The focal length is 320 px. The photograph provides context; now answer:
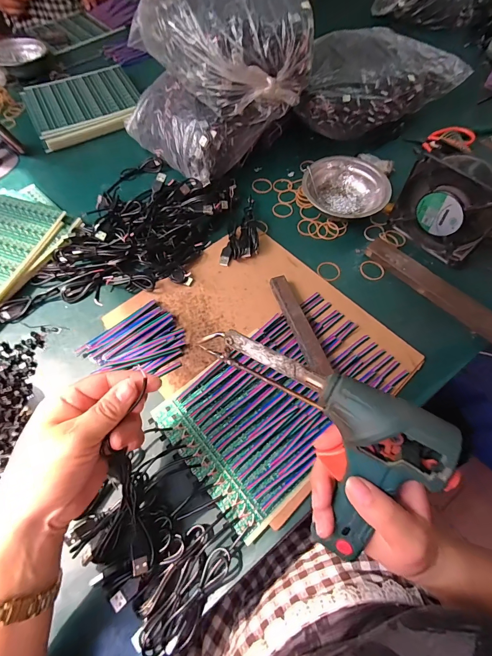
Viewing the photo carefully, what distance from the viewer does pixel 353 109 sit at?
0.529 metres

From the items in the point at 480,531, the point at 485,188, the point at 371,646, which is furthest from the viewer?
the point at 480,531

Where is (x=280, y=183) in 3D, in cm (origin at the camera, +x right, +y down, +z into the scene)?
(5.8, -24.6, 53.4)

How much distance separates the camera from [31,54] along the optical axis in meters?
0.703

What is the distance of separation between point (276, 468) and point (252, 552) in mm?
78

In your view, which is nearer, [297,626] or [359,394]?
[359,394]

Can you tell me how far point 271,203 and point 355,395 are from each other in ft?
1.290

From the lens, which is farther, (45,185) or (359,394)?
(45,185)

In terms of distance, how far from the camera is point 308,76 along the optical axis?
1.425 ft

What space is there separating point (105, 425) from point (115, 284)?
0.867 feet

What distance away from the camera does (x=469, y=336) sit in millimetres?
404

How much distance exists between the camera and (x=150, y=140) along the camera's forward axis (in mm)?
537

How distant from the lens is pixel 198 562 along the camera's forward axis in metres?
0.297

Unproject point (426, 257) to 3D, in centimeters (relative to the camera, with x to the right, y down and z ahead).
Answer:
(26.2, -10.3, 45.9)

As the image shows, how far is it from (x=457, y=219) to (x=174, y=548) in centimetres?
49.2

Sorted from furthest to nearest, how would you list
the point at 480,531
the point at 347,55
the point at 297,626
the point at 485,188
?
1. the point at 480,531
2. the point at 347,55
3. the point at 485,188
4. the point at 297,626

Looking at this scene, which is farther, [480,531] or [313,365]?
[480,531]

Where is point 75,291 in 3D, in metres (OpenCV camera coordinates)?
(-0.233, -0.050, 0.432)

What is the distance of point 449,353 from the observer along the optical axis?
0.390 m

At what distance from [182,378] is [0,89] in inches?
30.30

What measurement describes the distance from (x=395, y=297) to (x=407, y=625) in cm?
33.4

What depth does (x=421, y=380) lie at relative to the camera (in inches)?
14.77

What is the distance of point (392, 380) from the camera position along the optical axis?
14.54 inches
